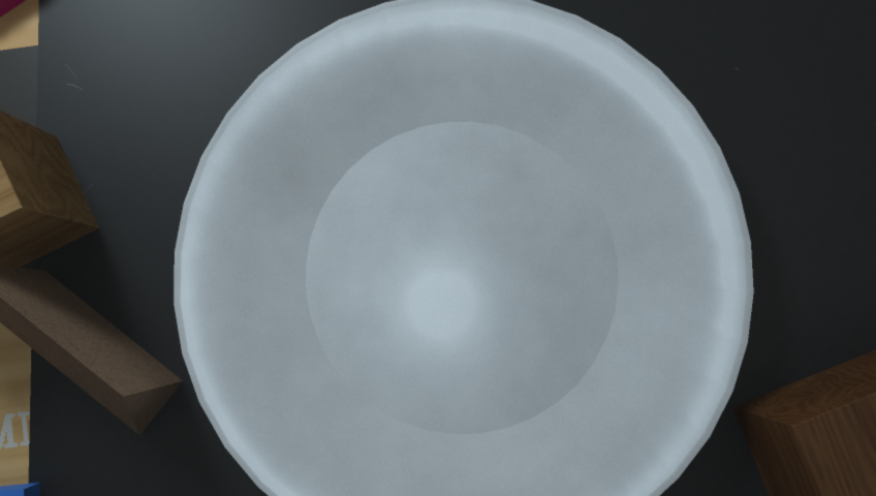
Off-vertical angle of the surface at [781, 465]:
0 degrees
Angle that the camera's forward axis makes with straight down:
5 degrees
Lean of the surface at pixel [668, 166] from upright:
65 degrees
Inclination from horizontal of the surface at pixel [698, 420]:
25 degrees
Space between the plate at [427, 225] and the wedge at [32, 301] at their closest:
0.011 m
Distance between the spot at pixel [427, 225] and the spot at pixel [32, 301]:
0.154 m
